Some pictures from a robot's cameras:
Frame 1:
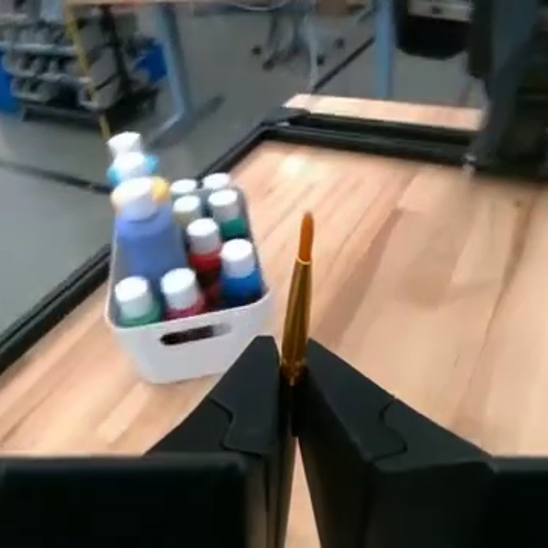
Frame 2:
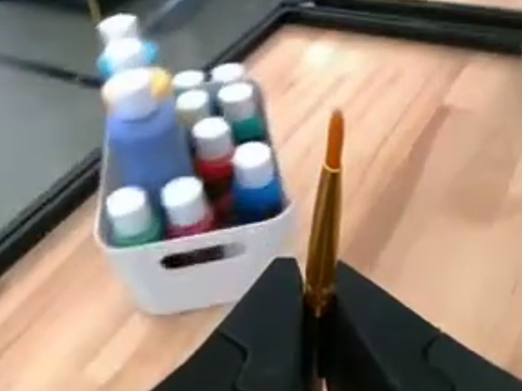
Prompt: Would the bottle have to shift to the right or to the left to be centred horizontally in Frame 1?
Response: right

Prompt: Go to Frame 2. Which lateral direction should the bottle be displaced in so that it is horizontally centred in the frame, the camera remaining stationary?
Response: right

